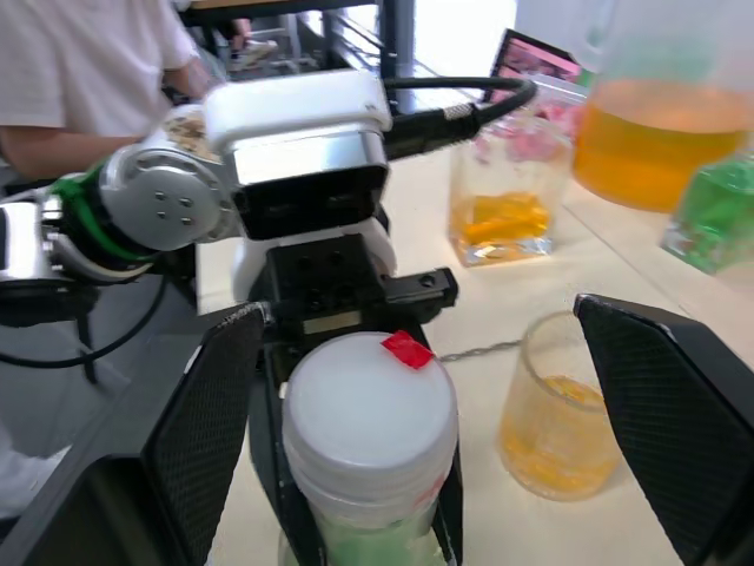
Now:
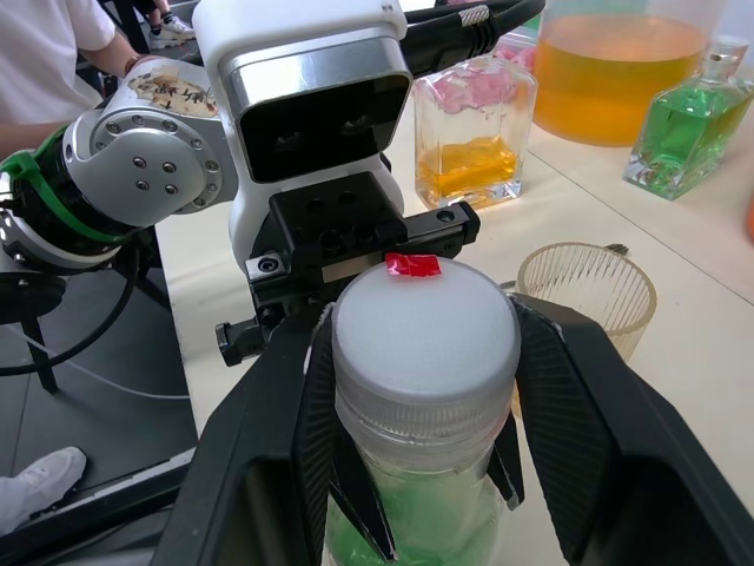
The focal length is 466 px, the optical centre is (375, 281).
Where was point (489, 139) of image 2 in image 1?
[523, 195]
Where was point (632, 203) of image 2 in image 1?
[665, 272]
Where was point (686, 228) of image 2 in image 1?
[720, 304]
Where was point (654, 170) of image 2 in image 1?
[694, 241]
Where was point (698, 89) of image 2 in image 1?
[742, 165]
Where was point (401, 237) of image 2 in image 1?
[378, 300]
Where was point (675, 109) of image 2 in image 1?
[717, 183]
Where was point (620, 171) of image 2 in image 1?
[657, 238]
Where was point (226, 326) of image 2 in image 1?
moved
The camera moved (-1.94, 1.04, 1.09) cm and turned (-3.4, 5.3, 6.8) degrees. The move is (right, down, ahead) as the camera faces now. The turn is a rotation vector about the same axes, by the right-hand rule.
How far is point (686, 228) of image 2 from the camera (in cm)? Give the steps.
Same point in image 1: (720, 304)
Lens distortion: small
Corrected for the turn = (720, 304) rotated by (3.4, -5.3, -6.8) degrees = (657, 240)
Parallax in x = 657 - 686 = -29 px
Pixels from centre = 657 - 375 = 282 px
Depth = (focal length · move right - pixels from centre · move ahead) / parallax = (466 · (-1.94) - 282 · 1.09) / (-29) = (-904.04 - 307.38) / (-29) = -1211.42 / (-29) = 41.8 cm
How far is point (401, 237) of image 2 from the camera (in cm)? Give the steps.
Same point in image 1: (378, 300)
Lens distortion: small
Corrected for the turn = (378, 300) rotated by (3.4, -5.3, -6.8) degrees = (335, 274)
Parallax in x = 335 - 401 = -66 px
Pixels from centre = 335 - 375 = -40 px
Depth = (focal length · move right - pixels from centre · move ahead) / parallax = (466 · (-1.94) - (-40) · 1.09) / (-66) = (-904.04 - (-43.6)) / (-66) = -860.44 / (-66) = 13.0 cm
